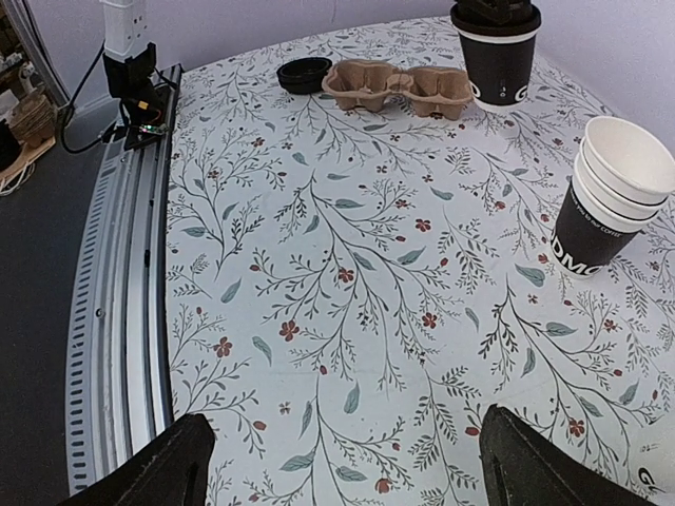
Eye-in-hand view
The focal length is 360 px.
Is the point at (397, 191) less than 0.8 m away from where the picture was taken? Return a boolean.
True

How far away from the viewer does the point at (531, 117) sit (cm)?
45.1 cm

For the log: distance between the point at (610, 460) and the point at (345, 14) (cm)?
90.8 cm

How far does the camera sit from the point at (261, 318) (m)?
0.319 m

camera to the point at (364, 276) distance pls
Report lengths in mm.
332 mm

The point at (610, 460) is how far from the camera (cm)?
20.4 cm

